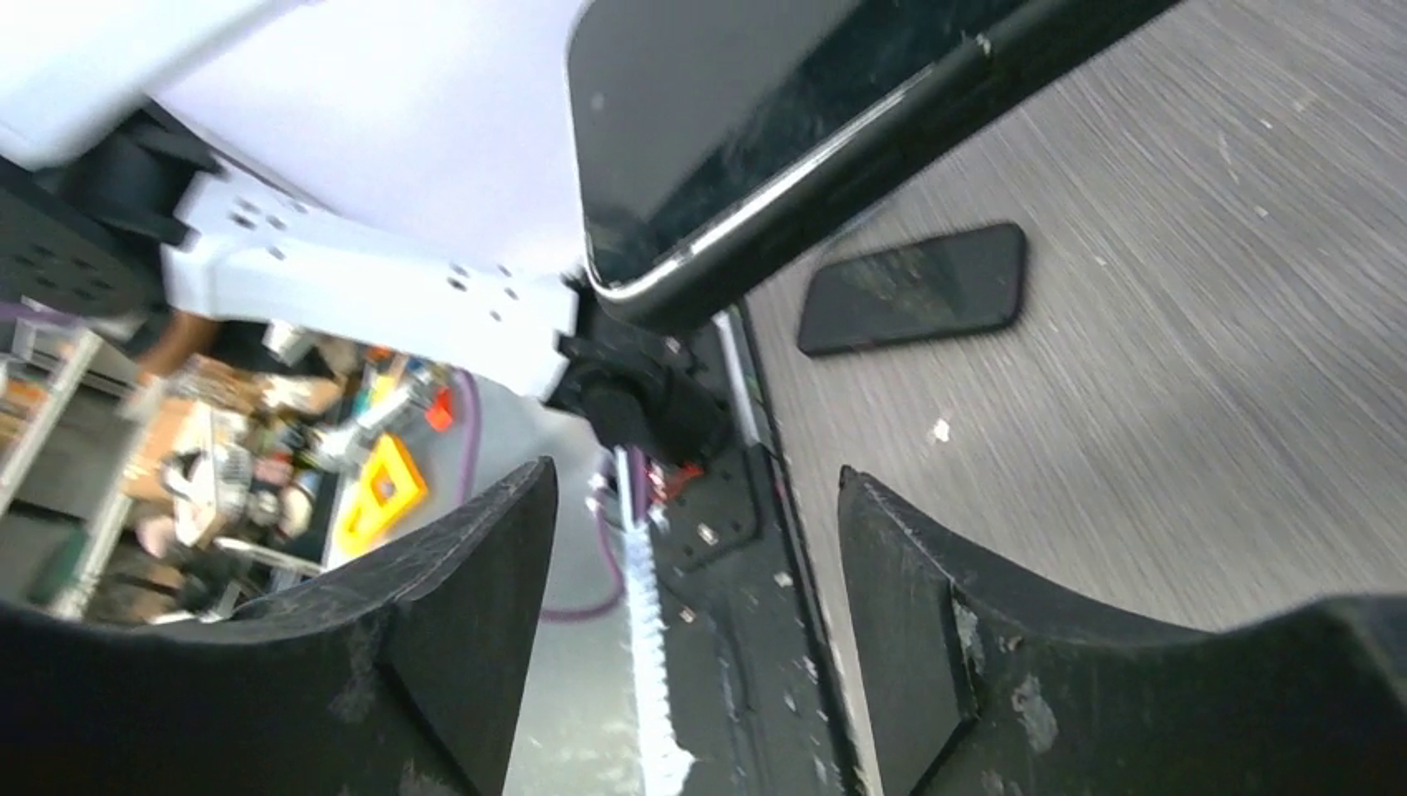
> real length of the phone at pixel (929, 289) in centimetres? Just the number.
15.0
